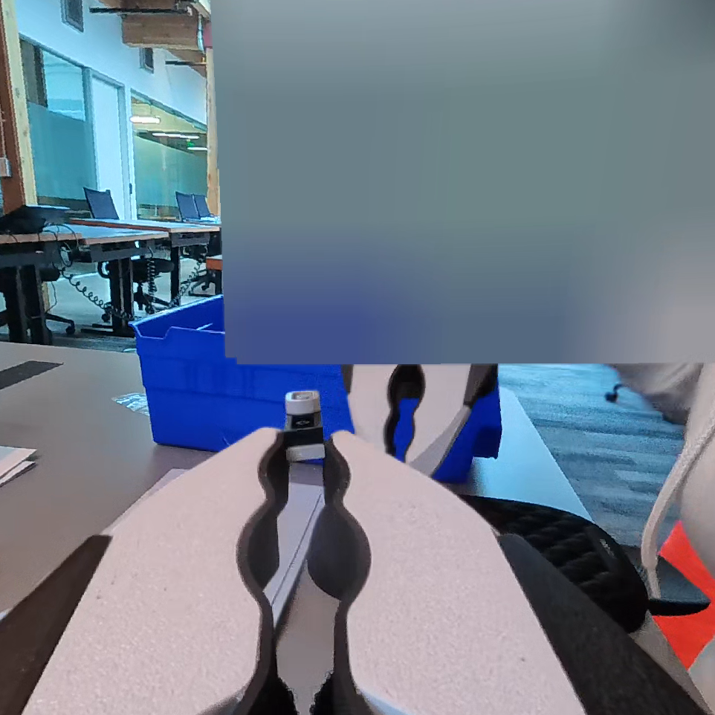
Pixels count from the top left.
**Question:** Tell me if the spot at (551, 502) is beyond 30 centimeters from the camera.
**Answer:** Yes.

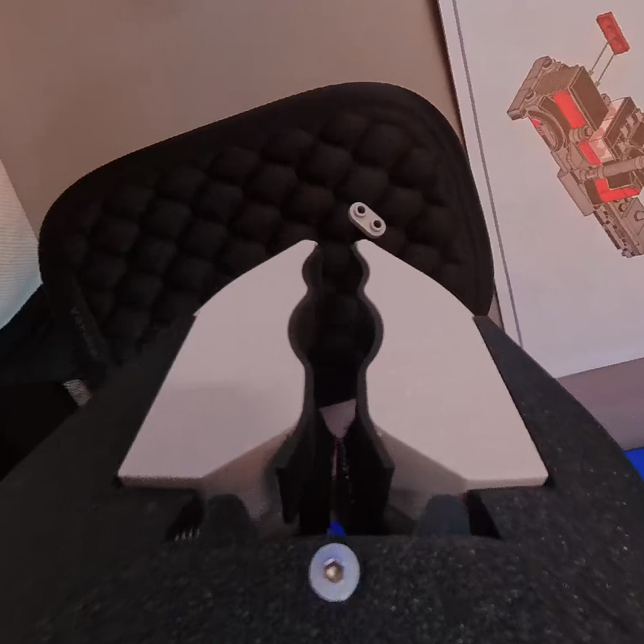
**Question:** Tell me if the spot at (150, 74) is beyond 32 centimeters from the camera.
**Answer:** No.

